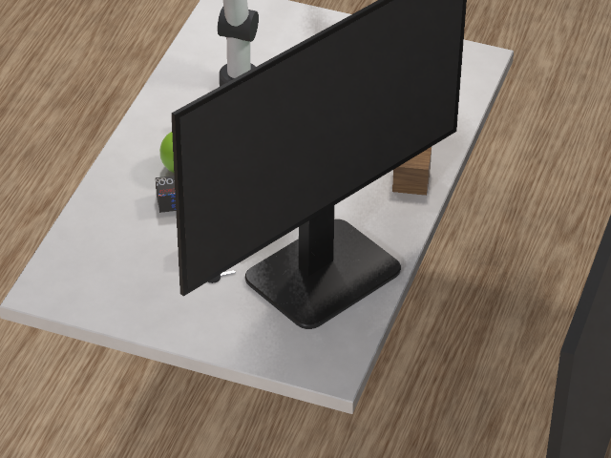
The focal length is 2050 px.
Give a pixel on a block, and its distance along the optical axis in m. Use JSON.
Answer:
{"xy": [413, 175], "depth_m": 3.482}

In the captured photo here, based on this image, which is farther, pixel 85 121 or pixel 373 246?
pixel 85 121

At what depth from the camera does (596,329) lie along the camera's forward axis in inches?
123.48

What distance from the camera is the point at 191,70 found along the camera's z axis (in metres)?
3.75

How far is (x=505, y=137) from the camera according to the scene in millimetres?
4565

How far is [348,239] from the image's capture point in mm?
3413

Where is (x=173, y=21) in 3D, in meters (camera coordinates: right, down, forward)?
(-0.314, -0.493, 4.863)

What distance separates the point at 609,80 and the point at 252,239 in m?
1.77

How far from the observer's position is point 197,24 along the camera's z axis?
385.0cm

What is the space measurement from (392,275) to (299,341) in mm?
208

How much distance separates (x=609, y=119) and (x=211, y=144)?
184.4 centimetres

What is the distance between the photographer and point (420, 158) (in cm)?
348.8

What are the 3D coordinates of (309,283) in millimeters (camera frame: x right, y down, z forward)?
(7, 89, 3338)

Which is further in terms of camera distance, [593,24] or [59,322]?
[593,24]

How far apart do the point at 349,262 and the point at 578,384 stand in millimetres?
486

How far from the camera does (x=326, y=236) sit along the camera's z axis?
3324 mm

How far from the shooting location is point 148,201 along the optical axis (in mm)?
3493

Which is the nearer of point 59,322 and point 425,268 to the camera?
point 59,322
